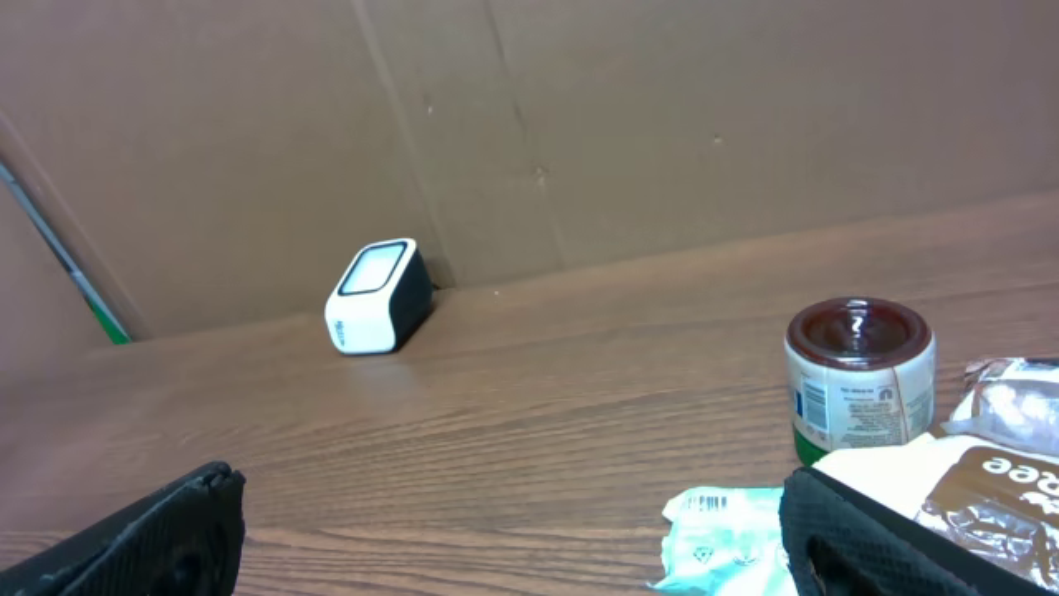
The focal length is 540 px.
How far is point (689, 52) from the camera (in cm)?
51.6
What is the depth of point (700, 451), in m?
0.336
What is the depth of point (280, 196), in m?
0.715
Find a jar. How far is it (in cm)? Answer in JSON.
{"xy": [857, 379], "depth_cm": 25.0}
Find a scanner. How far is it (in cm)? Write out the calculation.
Location: (376, 298)
Opposite edges: (325, 317), (432, 281)
Size in pixels = √((432 - 325)² + (317 - 281)²) = 113 px
True size ≈ 12.7 cm
Distance from the camera = focal length × true size / size in pixels = 540 × 12.7 / 113 = 60.7 cm
